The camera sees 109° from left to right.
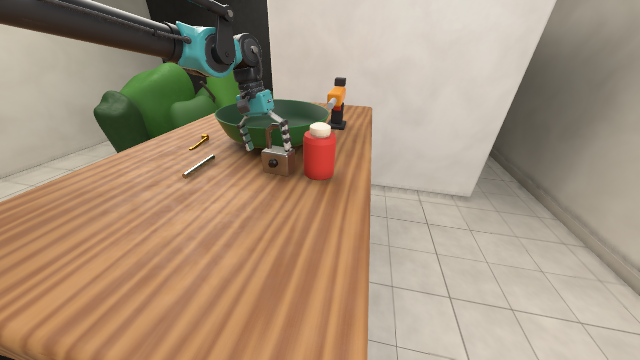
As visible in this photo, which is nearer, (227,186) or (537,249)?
(227,186)

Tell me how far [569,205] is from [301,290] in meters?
2.418

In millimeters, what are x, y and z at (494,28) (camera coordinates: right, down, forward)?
(1100, -955, 1455)

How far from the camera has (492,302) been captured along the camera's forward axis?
1209 millimetres

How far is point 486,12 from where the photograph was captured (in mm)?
1425

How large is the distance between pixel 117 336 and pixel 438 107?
1993 mm

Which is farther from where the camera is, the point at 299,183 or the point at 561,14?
the point at 561,14

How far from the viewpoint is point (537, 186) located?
2.116 meters

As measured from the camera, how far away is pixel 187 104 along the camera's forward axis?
87.11 inches

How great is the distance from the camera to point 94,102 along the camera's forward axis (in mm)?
2697

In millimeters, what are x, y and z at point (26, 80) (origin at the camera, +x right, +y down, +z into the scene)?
(-2721, -922, 2139)

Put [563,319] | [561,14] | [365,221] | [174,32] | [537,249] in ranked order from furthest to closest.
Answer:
[561,14]
[537,249]
[563,319]
[365,221]
[174,32]

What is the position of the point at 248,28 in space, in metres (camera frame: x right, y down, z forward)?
(-0.947, -2.006, 3.055)

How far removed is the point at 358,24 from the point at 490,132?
1.261 meters

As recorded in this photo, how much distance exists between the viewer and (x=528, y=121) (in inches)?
92.77

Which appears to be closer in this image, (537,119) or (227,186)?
(227,186)

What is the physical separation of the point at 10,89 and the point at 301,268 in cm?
331.1

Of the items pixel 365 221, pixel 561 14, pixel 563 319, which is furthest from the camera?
pixel 561 14

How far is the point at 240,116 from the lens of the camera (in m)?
1.022

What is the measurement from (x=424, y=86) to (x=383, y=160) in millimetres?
650

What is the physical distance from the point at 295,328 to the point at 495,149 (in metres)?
3.418

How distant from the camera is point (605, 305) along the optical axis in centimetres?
121.6

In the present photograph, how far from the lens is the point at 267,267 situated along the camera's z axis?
1.383ft
